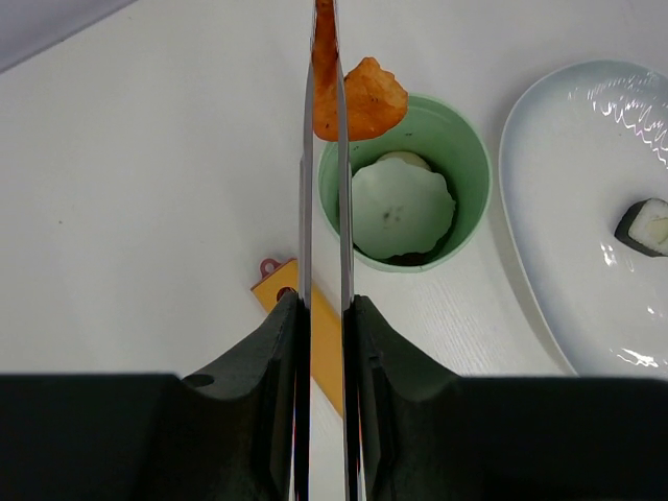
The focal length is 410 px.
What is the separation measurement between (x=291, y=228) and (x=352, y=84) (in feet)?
0.722

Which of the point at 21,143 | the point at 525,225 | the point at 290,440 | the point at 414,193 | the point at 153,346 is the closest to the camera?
the point at 290,440

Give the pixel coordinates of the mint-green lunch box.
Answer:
(475,177)

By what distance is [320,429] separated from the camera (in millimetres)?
386

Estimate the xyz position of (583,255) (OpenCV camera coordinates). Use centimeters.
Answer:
(22.4, 0.1, 36.4)

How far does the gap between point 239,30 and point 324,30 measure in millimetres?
288

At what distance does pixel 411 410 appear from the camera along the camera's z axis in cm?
4.4

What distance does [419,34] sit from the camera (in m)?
0.400

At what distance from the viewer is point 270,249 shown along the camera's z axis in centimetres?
40.3

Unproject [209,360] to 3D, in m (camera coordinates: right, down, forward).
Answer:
(-0.126, 0.106, 0.403)

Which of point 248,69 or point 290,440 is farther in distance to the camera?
point 248,69

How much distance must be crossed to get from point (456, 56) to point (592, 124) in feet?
0.459

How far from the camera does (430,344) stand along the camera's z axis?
38.1cm

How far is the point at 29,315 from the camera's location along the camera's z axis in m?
0.429

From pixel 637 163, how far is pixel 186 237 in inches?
16.95

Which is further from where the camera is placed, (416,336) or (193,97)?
(193,97)

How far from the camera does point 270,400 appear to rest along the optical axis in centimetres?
6.7

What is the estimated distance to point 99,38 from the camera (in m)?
0.441
